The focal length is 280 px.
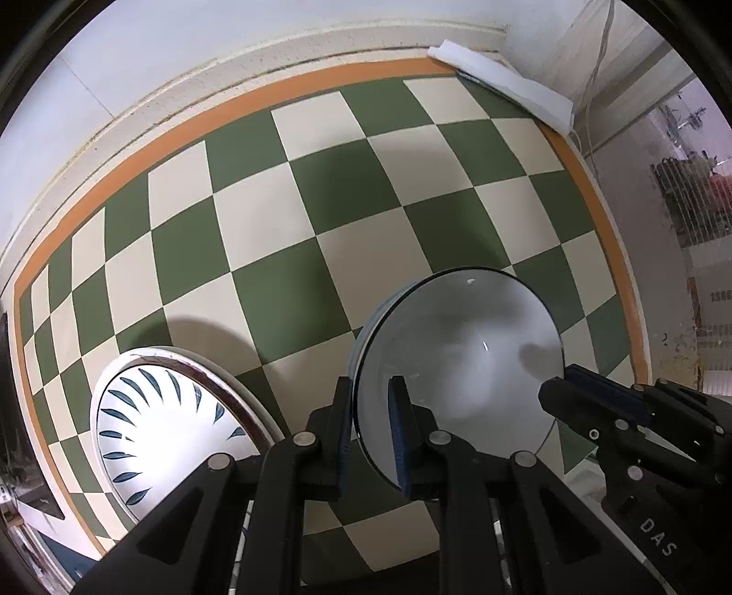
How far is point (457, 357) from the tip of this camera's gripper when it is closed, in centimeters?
6.2

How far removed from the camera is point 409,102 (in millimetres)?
246

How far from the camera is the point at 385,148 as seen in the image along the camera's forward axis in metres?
0.24

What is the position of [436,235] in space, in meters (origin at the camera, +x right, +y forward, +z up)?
(0.059, 0.234, 0.066)

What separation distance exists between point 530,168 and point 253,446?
38.4cm

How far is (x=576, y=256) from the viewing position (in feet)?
0.81

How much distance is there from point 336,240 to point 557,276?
224 mm

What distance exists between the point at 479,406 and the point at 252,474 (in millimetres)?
139

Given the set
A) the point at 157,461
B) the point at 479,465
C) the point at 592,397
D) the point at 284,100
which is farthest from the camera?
the point at 284,100

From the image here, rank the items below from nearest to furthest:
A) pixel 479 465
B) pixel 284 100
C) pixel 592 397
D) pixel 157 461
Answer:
pixel 479 465
pixel 592 397
pixel 157 461
pixel 284 100

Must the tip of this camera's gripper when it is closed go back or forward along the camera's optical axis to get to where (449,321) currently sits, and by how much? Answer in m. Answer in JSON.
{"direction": "forward", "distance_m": 0.029}

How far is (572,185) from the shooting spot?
0.834 ft

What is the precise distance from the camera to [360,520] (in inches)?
8.26

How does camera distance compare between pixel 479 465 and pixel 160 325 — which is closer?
pixel 479 465

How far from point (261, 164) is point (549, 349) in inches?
10.96

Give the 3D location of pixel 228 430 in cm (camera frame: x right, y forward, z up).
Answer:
(-11.0, 18.6, -9.3)

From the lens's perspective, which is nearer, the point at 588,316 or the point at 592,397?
the point at 592,397

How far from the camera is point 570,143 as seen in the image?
0.26 m

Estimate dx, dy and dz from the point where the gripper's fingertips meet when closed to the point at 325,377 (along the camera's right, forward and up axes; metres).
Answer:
(-0.035, 0.088, -0.018)

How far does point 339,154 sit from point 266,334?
17.7 cm

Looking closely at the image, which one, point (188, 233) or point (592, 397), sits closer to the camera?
point (592, 397)

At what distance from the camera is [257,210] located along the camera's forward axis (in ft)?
0.73

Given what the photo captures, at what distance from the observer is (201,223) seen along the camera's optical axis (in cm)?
21.9

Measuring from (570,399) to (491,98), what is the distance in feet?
1.17

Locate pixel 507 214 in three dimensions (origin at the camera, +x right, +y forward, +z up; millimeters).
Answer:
(137, 242, 96)

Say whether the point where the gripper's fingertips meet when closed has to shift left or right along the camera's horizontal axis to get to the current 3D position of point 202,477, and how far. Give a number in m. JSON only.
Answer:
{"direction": "left", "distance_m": 0.043}

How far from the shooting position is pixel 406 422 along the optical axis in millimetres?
82
